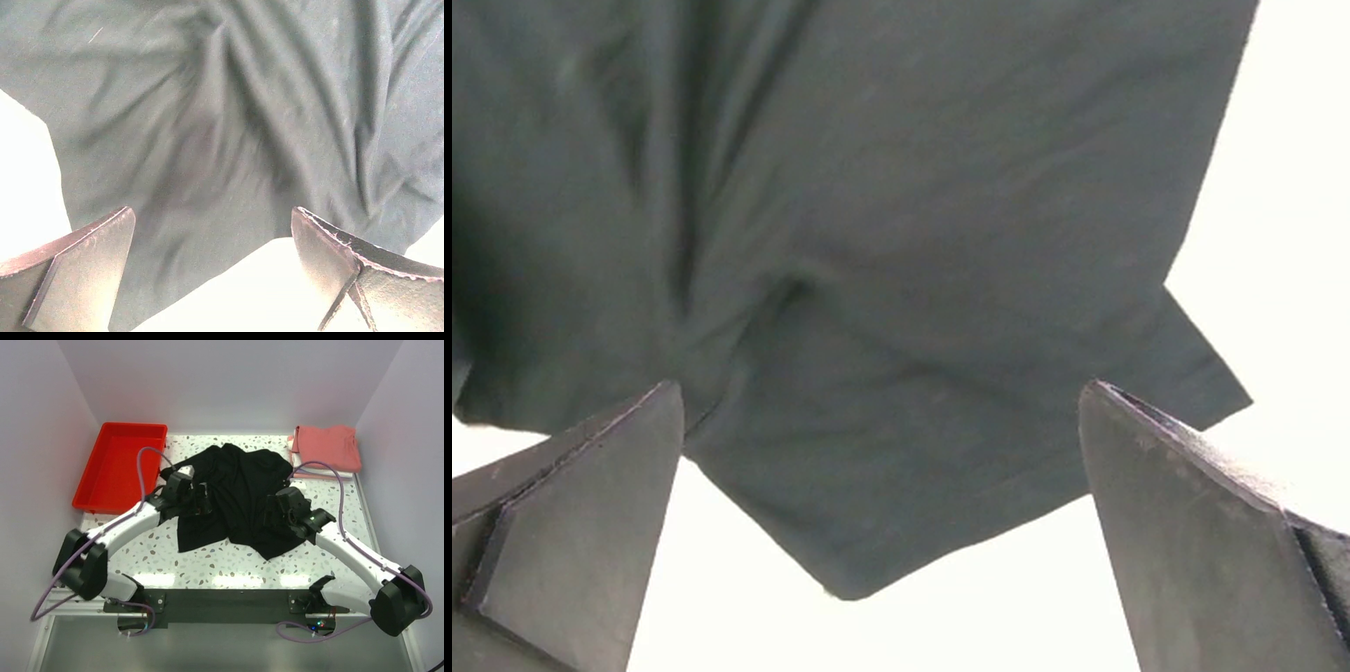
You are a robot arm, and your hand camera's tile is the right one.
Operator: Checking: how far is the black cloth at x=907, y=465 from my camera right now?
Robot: 26.0 cm
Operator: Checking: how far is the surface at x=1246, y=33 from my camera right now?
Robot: 22.3 cm
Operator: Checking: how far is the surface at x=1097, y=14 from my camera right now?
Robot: 22.5 cm
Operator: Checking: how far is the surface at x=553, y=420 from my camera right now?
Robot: 26.8 cm
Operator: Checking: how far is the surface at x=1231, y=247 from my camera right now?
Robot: 23.6 cm
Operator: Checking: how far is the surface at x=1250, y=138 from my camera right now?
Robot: 22.9 cm
